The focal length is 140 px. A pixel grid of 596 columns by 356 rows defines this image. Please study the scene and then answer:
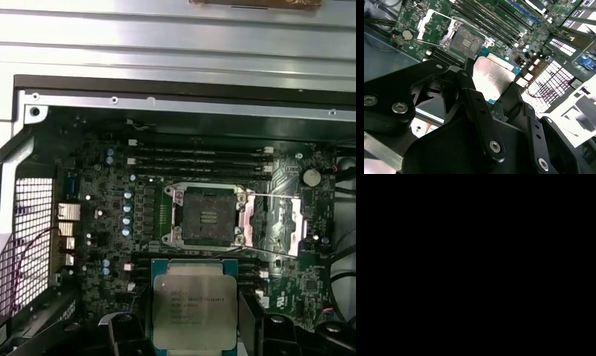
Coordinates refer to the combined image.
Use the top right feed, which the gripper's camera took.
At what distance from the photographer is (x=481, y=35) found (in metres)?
0.301

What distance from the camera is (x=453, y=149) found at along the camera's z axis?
0.063 metres

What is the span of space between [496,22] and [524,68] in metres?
0.123

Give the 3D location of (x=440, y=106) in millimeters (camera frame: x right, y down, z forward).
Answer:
(-71, 38, 258)

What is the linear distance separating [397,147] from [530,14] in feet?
1.012

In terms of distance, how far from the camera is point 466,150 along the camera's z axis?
6.6 cm

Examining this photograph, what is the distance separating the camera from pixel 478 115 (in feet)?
0.251

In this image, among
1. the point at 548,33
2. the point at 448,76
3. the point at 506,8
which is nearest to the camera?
the point at 448,76

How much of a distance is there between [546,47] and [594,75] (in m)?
0.151

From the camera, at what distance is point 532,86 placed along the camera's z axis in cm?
31.3

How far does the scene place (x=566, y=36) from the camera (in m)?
0.237

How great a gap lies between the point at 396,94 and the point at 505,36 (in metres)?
0.272

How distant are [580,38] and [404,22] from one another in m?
0.324

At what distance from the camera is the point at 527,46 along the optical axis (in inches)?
12.01

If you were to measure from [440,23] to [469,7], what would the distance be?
0.065 m

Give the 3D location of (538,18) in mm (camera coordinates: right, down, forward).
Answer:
(98, -111, 234)

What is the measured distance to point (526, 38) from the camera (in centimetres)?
30.6

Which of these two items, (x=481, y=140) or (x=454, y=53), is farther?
(x=454, y=53)

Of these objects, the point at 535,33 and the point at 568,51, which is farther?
the point at 535,33

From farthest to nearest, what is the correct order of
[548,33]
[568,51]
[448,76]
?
[548,33] → [568,51] → [448,76]

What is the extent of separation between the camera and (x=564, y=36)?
24.2 centimetres

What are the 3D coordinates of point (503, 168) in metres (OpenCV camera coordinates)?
(0.011, 0.037, 0.063)
